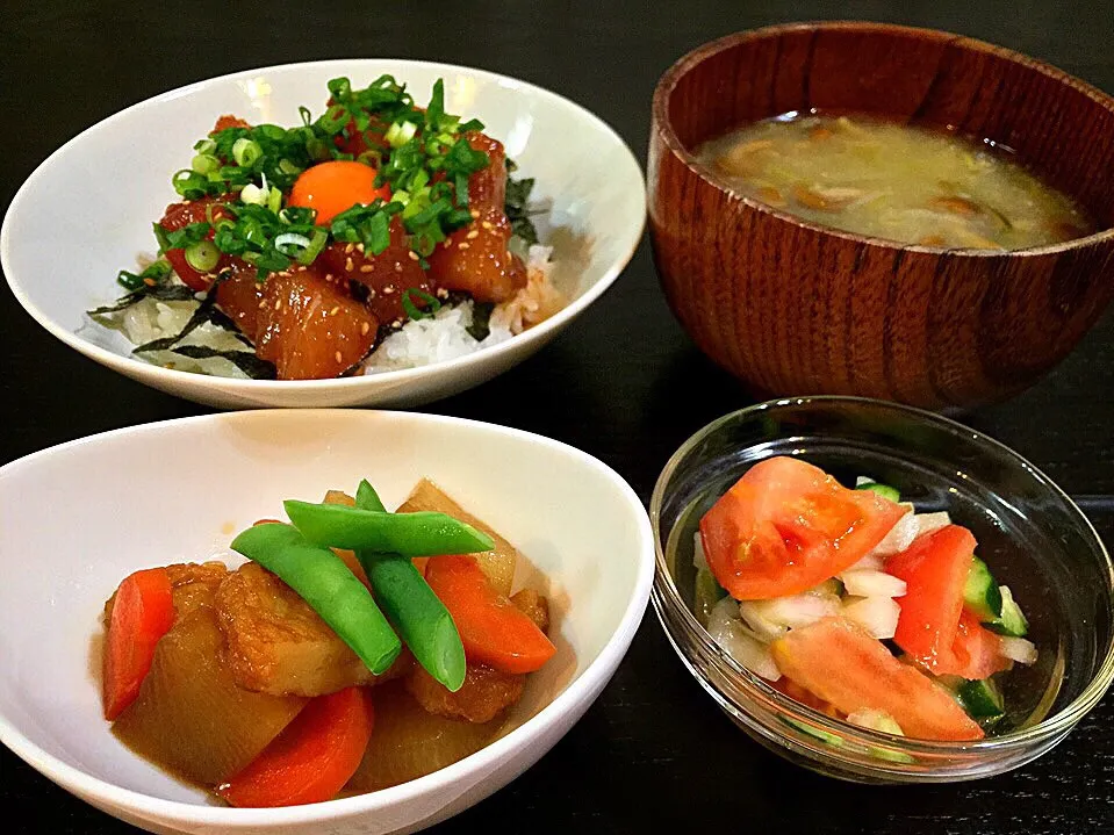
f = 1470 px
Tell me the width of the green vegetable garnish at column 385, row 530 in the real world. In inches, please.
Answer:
0.4 inches
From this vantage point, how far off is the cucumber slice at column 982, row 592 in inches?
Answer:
16.0 inches
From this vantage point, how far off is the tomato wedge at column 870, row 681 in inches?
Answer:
15.3 inches
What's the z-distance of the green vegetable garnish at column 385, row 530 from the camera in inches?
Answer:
14.7 inches
